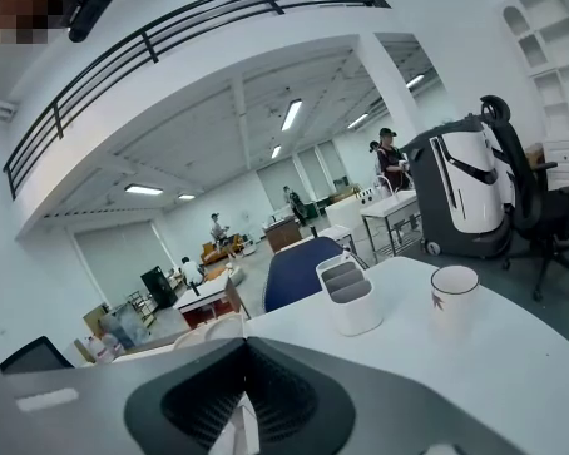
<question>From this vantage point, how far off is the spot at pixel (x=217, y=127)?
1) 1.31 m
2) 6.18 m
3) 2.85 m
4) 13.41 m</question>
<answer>3</answer>
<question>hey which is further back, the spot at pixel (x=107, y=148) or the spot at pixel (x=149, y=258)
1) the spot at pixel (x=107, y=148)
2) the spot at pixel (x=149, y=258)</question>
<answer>2</answer>
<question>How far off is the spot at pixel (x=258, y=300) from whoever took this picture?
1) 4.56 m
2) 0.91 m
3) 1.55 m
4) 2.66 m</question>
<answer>4</answer>
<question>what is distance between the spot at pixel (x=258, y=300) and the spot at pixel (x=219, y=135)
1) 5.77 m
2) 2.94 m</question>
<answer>2</answer>
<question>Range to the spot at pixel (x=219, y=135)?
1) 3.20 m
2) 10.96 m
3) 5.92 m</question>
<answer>1</answer>
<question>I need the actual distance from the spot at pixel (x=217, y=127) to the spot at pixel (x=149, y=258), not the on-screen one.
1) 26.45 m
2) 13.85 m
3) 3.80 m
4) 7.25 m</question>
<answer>3</answer>
